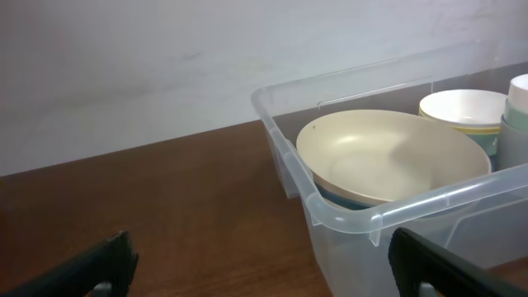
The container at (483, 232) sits 19.6 centimetres from the gripper's fingertips.
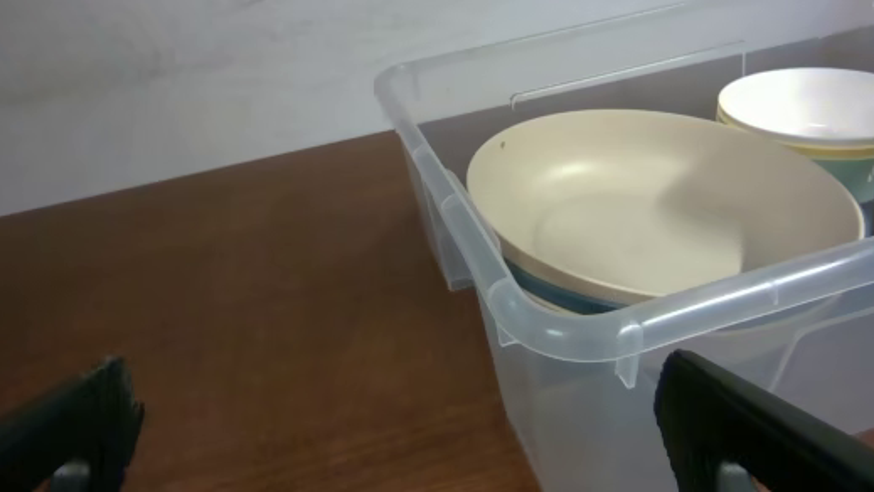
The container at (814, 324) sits 15.6 centimetres from the gripper's fingertips.
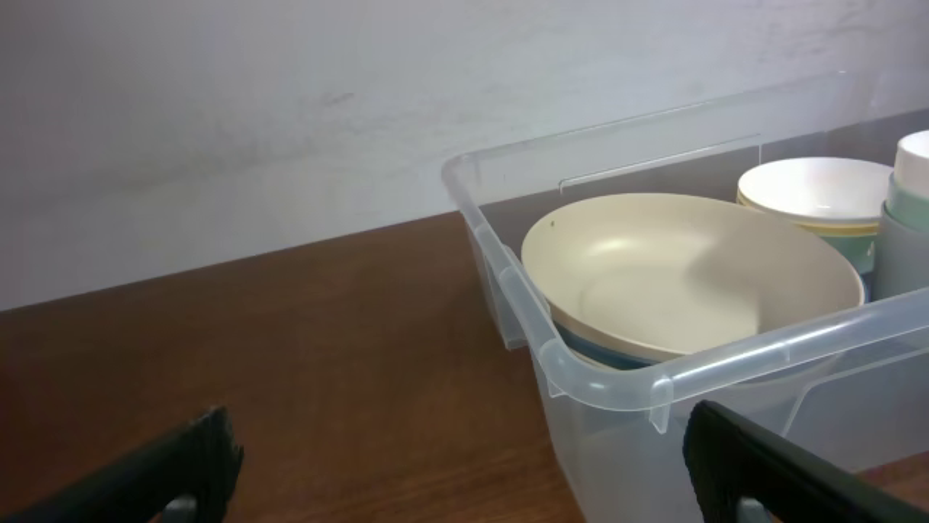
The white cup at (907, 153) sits 31.9 centimetres from the gripper's fingertips.
